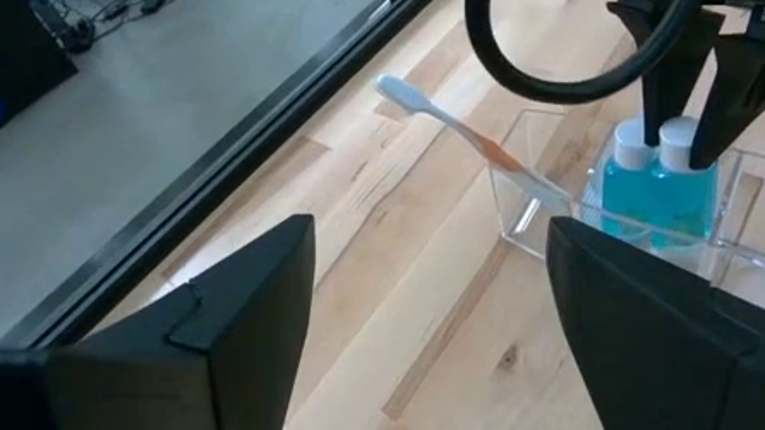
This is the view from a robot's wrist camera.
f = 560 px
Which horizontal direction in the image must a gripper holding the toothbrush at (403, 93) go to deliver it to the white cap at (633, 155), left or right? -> Right.
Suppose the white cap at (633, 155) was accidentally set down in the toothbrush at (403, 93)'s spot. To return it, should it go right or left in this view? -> Right.
